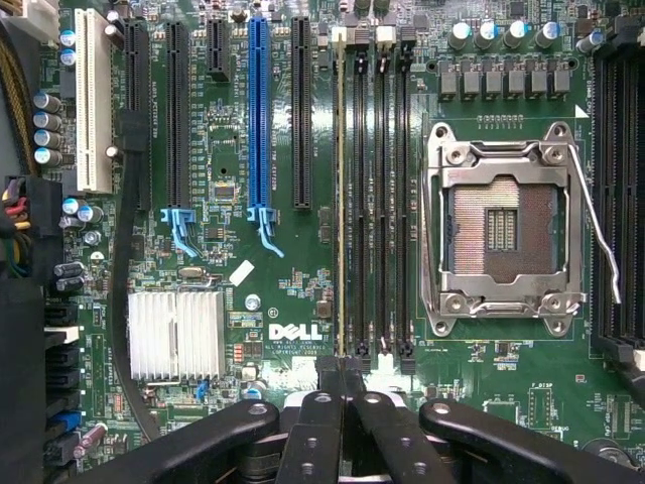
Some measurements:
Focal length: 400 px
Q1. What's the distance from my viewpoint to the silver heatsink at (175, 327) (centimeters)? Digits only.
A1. 19.2

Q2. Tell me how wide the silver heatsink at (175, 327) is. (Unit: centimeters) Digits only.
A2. 4.5

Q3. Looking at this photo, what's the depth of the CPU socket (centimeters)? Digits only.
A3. 18.9

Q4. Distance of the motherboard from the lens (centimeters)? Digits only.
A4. 19.3

